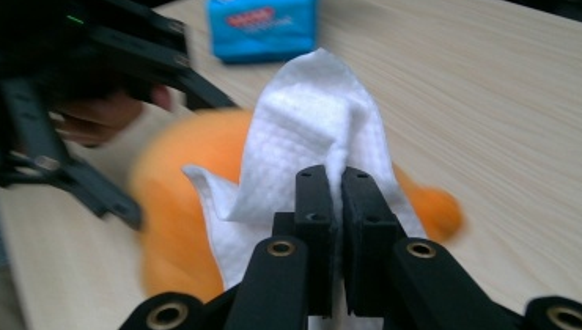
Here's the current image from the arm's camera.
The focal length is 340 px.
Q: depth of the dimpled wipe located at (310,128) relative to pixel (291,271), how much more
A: 2.5 inches
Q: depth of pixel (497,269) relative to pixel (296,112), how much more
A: 3.0 inches
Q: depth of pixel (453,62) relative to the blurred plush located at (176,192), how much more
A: 9.2 inches
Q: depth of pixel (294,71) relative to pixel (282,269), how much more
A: 3.0 inches
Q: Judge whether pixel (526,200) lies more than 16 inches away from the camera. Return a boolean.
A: false
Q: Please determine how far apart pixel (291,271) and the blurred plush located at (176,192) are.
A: 3.1 inches
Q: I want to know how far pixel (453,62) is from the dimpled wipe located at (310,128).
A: 12.0 inches
